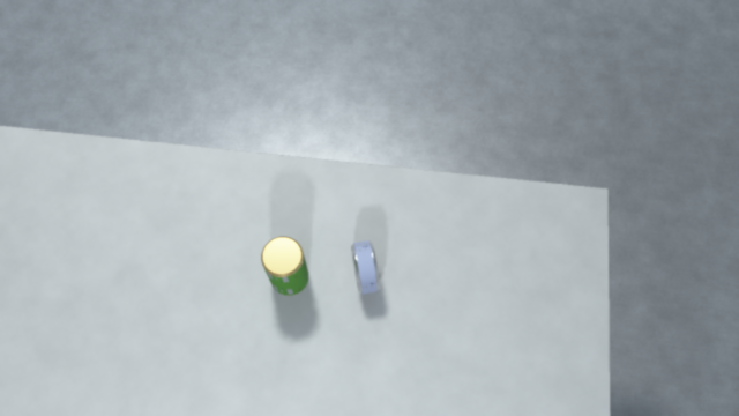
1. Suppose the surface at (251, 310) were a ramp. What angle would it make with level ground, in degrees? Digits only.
0
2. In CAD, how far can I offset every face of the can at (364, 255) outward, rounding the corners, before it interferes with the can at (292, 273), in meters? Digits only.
0.076
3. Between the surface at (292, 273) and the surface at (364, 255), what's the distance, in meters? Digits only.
0.121
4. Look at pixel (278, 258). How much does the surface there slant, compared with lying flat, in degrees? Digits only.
0
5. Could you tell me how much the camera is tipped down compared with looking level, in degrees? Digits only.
69
